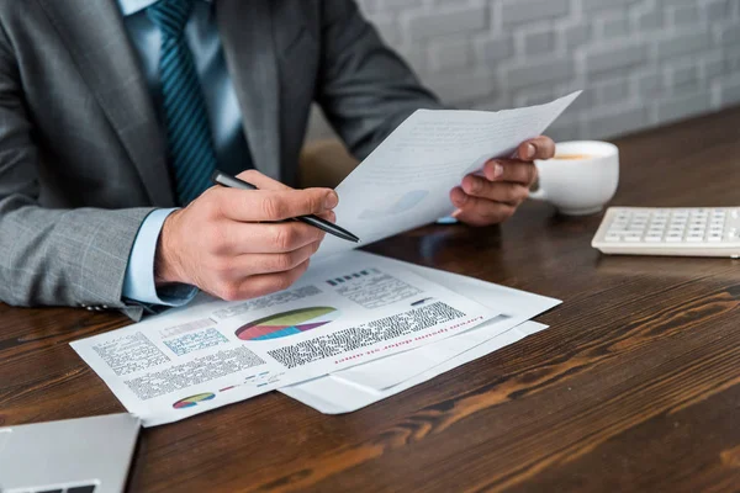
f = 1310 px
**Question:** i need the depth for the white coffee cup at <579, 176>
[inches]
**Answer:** Estimated at 56.2 inches.

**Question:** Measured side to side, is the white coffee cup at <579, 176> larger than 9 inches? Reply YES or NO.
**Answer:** NO

